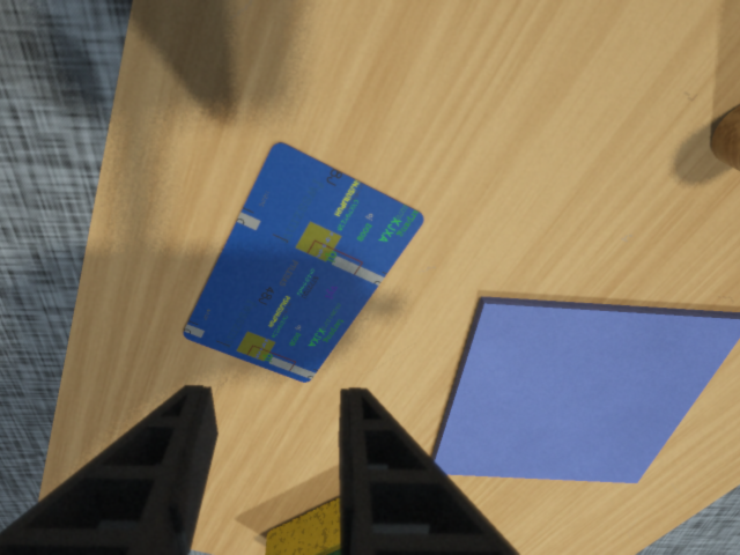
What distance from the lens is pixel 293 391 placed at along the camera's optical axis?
20.2cm

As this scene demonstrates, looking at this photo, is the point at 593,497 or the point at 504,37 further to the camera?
the point at 593,497

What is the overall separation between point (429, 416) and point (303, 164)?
125 mm

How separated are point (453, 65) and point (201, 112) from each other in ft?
0.235

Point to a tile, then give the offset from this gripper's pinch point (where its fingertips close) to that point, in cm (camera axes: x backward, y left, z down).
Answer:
[577, 387], offset (-9.7, -10.3, 1.5)

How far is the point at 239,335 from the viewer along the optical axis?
183 millimetres

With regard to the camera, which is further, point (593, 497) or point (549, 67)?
point (593, 497)

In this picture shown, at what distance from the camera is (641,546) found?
0.286m

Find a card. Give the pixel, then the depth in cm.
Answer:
[300, 265], 16.8 cm

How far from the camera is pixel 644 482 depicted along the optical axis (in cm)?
25.2

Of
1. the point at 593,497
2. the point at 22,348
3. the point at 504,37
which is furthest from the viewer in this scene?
the point at 593,497

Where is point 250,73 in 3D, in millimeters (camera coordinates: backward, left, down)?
(-133, 33, -56)

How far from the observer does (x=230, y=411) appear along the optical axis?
20.7cm

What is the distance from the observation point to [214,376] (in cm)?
19.5

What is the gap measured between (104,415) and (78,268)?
76mm

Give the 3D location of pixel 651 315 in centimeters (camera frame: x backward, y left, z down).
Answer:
(-18.6, -10.0, 1.4)

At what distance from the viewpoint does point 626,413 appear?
21.6 cm

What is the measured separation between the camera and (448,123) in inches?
5.74

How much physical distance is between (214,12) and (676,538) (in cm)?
33.5
